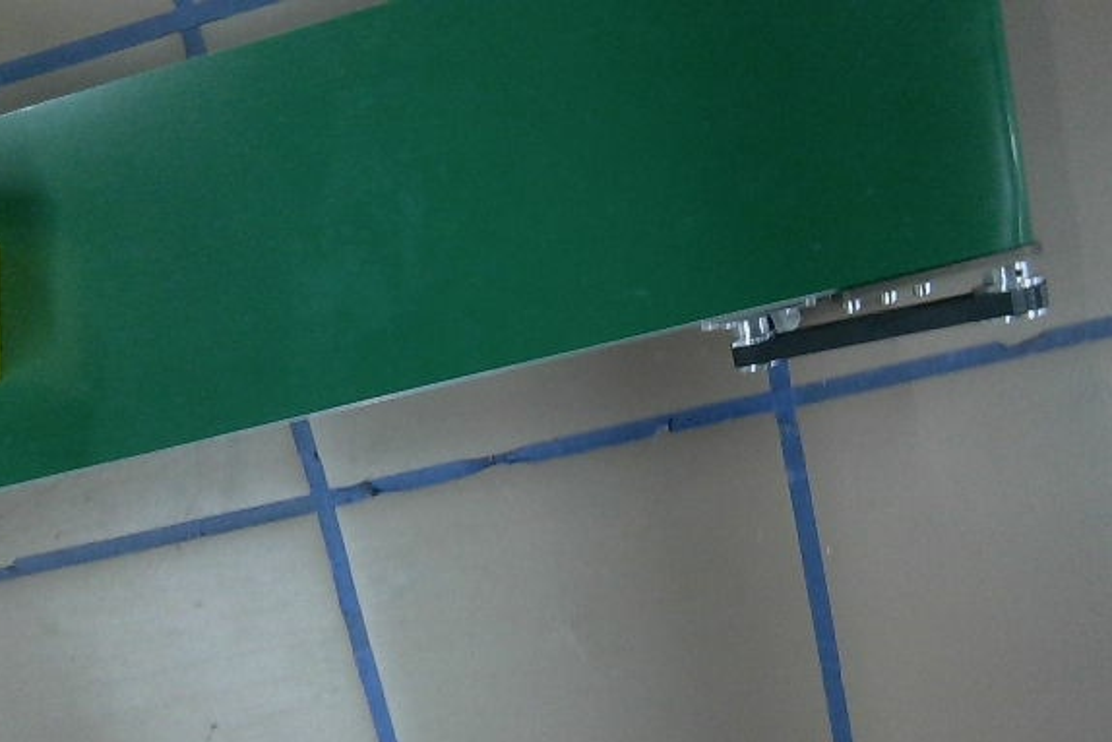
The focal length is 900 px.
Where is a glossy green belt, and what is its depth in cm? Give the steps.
Pixel: (392, 198)
Opposite edges: (1, 291), (1004, 55)
Span in the image = sqrt((1004 - 1)^2 + (291 - 55)^2) = 1030 px
Physical span ≈ 42.3 cm
Depth = focal length * physical span / span in the image = 900 * 42.3 / 1030 = 37.0 cm
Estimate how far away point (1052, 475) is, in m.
0.444
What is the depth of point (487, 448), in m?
0.460
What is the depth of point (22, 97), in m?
0.440
